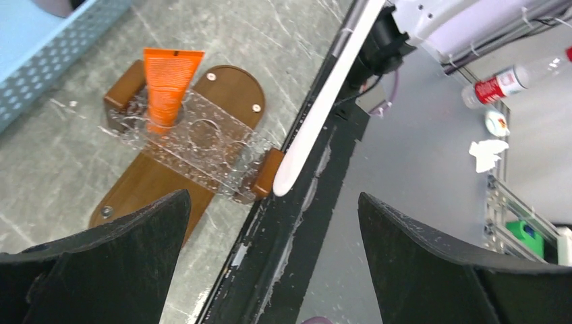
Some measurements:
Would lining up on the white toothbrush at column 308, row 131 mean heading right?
Yes.
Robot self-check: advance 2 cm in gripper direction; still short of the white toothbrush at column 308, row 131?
Yes.
